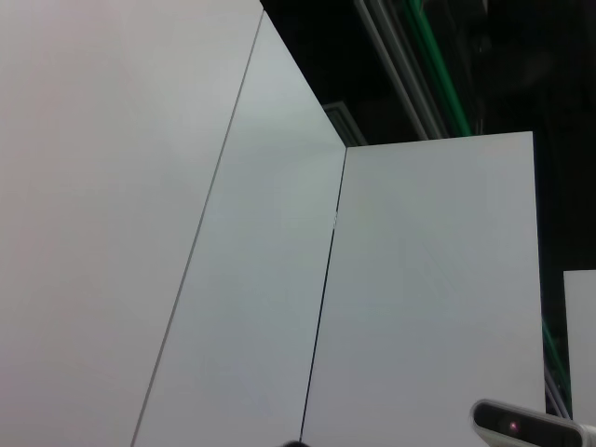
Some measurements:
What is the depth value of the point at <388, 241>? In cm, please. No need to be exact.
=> Measured from the camera, the point at <388, 241> is 107 cm away.
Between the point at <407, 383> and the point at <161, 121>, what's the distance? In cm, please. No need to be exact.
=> The direct distance between the point at <407, 383> and the point at <161, 121> works out to 58 cm.
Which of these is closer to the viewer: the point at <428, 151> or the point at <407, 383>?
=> When the point at <428, 151> and the point at <407, 383> are compared by distance to the camera, the closer is the point at <407, 383>.
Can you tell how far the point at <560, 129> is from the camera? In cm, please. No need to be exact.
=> The point at <560, 129> has a depth from the camera of 269 cm.
